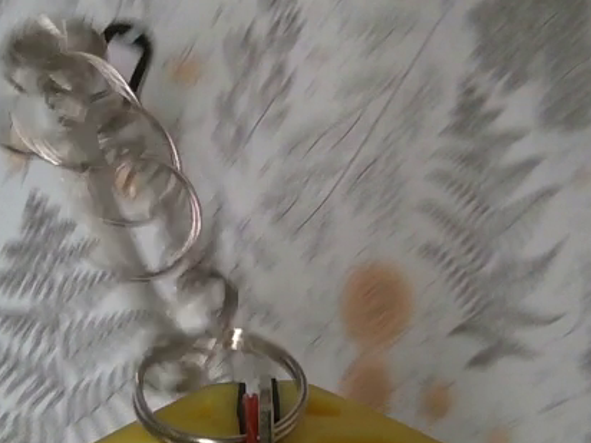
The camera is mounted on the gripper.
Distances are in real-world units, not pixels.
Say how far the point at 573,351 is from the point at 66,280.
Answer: Estimated: 0.272 m.
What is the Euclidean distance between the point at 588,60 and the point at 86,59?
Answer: Best guess: 0.302 m.
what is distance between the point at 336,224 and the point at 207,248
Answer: roughly 0.065 m
